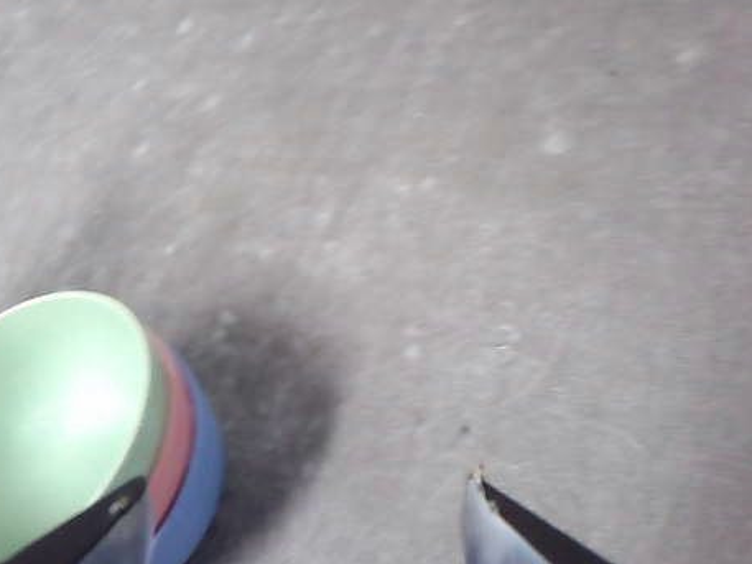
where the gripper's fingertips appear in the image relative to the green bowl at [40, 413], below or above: Below
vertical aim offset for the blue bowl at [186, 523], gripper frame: Down: 4.7 inches
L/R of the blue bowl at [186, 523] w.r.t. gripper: Left
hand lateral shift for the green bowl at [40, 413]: Left: 5.6 inches
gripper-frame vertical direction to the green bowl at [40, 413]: Down
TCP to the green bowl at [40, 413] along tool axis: 9.5 inches
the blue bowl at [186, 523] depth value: 13.1 inches
